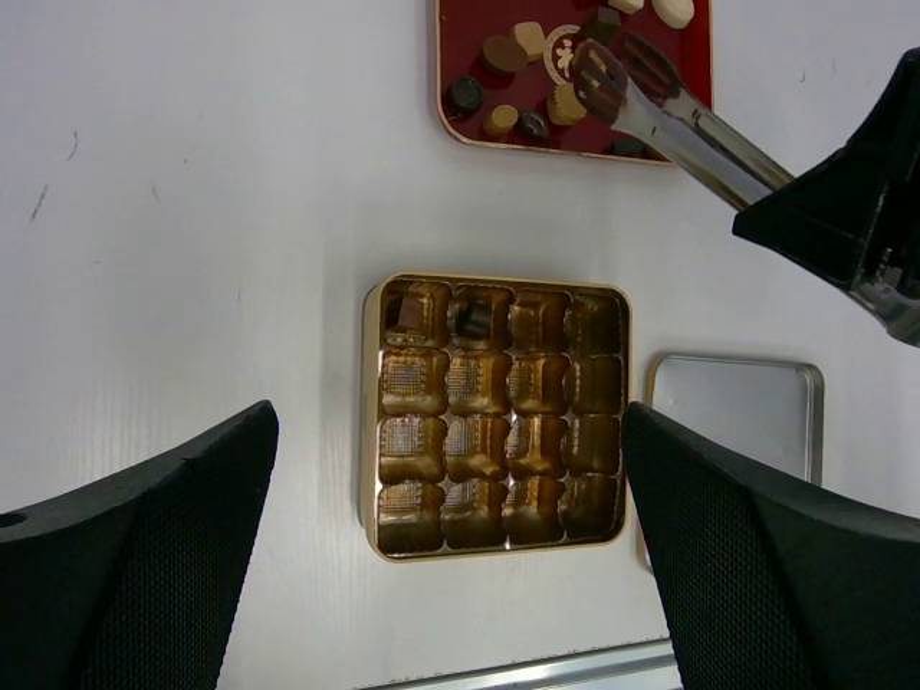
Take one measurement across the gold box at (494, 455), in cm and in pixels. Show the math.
Actual size ≈ 17.8 cm
Edges: (493, 552), (497, 278)
Size in the image = sqrt((497 - 493)^2 + (552 - 278)^2) = 274 px
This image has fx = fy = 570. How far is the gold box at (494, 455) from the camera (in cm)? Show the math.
Distance = focal length * actual size / size in the image = 570 * 17.8 / 274 = 37.0 cm
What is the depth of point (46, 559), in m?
0.065
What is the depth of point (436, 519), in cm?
38.3
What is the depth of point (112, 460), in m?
0.346
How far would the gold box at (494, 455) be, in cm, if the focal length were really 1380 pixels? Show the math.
Distance = focal length * actual size / size in the image = 1380 * 17.8 / 274 = 89.6 cm
